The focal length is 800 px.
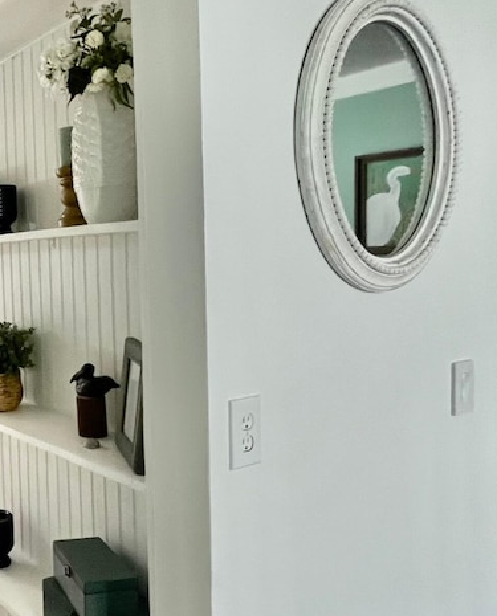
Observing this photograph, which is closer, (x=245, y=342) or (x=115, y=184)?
(x=245, y=342)

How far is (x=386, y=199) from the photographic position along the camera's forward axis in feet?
5.15

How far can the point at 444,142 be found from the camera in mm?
1646

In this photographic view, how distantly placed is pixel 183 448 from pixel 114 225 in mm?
442

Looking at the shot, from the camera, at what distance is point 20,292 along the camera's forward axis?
2493 millimetres

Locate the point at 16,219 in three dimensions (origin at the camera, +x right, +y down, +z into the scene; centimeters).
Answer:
(-69, -27, 235)

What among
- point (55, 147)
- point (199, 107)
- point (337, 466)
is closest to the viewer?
point (199, 107)

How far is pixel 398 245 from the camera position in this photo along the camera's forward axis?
159 centimetres

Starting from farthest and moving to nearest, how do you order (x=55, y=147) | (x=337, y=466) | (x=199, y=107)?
1. (x=55, y=147)
2. (x=337, y=466)
3. (x=199, y=107)

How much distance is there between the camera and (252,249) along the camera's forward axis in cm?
135

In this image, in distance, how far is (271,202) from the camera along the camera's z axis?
4.48 ft

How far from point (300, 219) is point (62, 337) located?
109 centimetres

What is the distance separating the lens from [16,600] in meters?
2.19

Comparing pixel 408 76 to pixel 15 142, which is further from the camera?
pixel 15 142

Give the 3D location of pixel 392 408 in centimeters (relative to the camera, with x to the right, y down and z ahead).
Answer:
(29, 20, 161)

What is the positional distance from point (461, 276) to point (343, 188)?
0.40 metres

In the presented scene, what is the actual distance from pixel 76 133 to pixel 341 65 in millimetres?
574

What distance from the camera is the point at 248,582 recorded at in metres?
1.38

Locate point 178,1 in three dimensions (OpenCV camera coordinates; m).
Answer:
(-0.11, -0.50, 1.28)

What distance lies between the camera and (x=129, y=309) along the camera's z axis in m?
1.95

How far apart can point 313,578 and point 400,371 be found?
1.43ft

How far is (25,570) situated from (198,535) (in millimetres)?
1306
